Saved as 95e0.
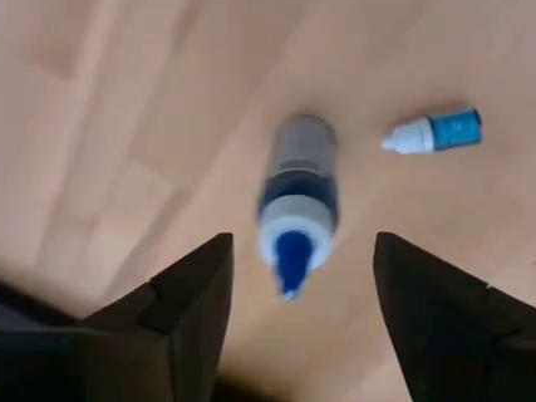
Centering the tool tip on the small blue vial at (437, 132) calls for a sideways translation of seven centimetres right.
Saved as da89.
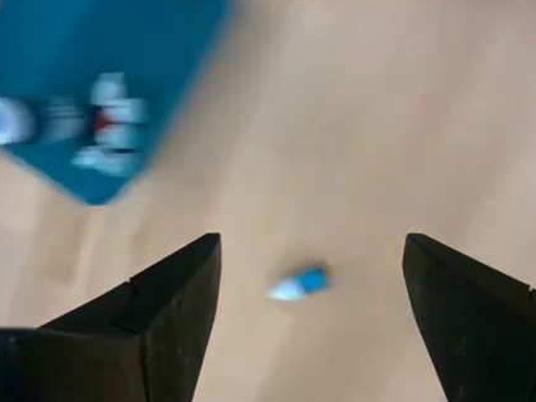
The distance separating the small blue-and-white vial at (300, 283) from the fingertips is twenty-two centimetres.
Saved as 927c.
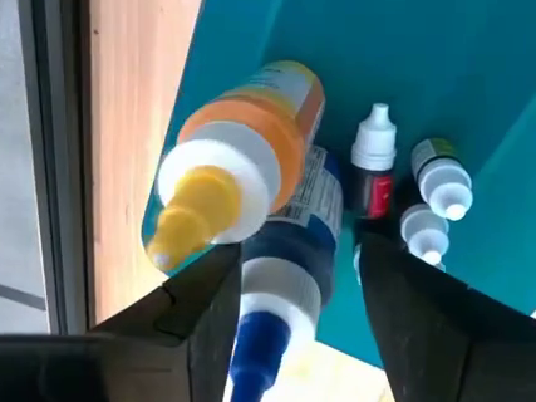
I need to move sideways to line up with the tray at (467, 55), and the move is seven centimetres right.
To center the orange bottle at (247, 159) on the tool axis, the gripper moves one centimetre left and three centimetres up.
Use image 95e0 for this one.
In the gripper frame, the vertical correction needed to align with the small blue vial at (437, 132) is one centimetre up.
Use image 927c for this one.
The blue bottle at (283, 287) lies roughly one centimetre from the fingertips.
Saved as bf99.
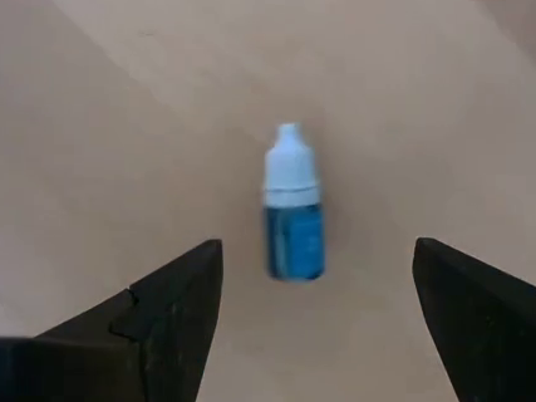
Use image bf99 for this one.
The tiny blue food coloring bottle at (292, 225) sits two centimetres from the gripper's fingertips.
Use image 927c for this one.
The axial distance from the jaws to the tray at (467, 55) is seven centimetres.
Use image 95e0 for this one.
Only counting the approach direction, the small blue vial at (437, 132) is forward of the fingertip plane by ten centimetres.
